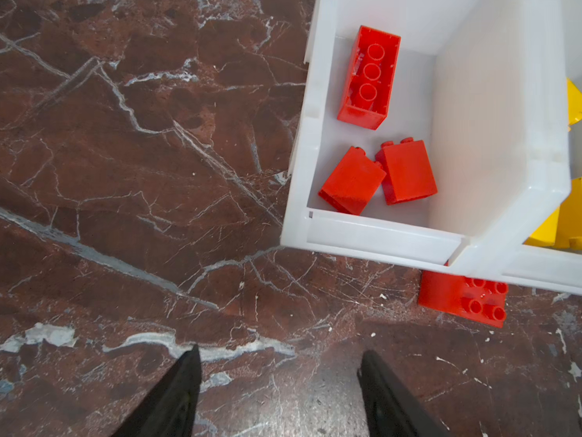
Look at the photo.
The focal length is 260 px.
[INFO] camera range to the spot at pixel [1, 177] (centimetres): 18
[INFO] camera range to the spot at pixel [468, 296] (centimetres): 18
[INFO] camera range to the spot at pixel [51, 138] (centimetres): 19
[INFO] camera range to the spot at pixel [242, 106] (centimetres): 21
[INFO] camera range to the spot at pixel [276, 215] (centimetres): 20
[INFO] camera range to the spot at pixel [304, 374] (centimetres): 18
